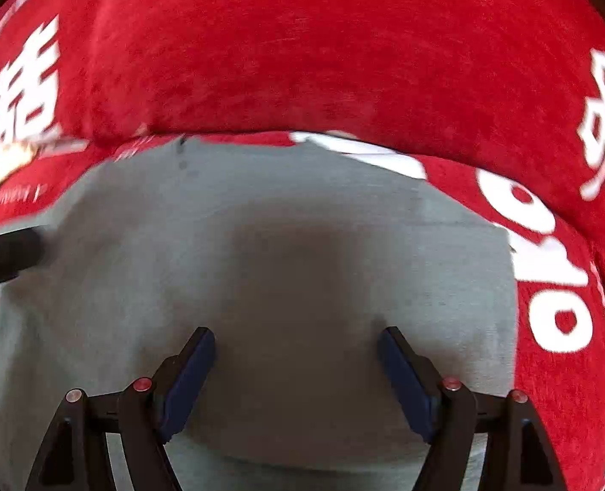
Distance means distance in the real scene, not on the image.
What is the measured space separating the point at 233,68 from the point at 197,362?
0.219m

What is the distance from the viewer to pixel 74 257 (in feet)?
0.509

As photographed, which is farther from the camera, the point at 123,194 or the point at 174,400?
the point at 123,194

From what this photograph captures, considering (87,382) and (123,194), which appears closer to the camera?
(87,382)

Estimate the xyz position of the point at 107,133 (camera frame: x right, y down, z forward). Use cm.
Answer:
(-26.9, -16.3, 26.9)

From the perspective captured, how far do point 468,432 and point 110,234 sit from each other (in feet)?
0.779

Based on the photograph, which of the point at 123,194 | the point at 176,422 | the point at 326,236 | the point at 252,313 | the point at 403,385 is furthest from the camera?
the point at 123,194

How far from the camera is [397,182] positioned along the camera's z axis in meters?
0.190

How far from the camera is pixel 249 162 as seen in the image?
0.216 metres

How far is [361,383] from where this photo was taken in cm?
11.2

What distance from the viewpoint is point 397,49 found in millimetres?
146

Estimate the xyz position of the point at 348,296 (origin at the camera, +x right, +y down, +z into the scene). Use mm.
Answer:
(24, 27, 137)

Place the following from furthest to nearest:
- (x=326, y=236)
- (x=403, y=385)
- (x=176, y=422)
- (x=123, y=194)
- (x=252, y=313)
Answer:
1. (x=123, y=194)
2. (x=326, y=236)
3. (x=252, y=313)
4. (x=403, y=385)
5. (x=176, y=422)

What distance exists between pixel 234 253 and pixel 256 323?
1.79 inches

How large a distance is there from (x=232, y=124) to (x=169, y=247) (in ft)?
0.496

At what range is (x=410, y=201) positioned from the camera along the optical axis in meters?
0.177

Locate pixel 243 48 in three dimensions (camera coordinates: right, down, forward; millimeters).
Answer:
(-46, -162, 167)

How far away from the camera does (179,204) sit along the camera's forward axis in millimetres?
183

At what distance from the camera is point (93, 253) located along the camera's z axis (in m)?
0.158

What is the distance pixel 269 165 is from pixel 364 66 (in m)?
0.114

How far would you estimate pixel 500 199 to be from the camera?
193mm

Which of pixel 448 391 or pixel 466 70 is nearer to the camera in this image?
pixel 448 391

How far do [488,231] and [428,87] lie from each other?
0.119 metres
